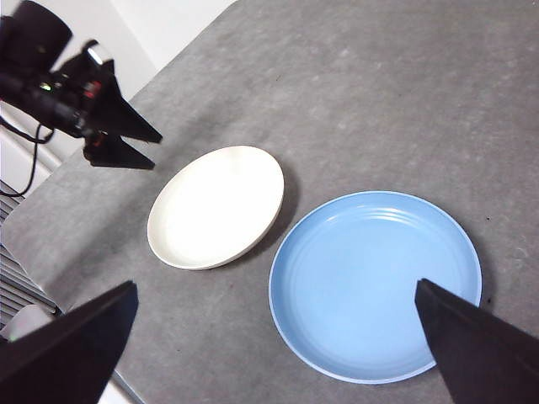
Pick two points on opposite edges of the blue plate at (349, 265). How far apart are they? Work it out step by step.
Actual size ≈ 19.6 cm
Edges: (312, 366), (430, 203)
Size in the image = √((430 - 312)² + (366 - 203)²) = 201 px
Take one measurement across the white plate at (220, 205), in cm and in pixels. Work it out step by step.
Actual size ≈ 19.5 cm
Edges: (163, 261), (269, 155)
Size in the image = √((269 - 163)² + (261 - 155)²) = 150 px
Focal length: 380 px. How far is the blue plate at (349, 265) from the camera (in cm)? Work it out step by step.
Distance from the camera = focal length · actual size / size in the image = 380 · 19.6 / 201 = 37.1 cm
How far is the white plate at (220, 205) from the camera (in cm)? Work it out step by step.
Distance from the camera = focal length · actual size / size in the image = 380 · 19.5 / 150 = 49.4 cm
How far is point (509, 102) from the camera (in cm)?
45.6
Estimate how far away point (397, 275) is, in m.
0.372
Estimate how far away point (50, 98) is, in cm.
38.4
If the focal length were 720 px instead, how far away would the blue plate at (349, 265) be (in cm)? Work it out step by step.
Distance from the camera = focal length · actual size / size in the image = 720 · 19.6 / 201 = 70.2 cm
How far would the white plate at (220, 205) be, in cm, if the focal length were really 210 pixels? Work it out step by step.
Distance from the camera = focal length · actual size / size in the image = 210 · 19.5 / 150 = 27.3 cm
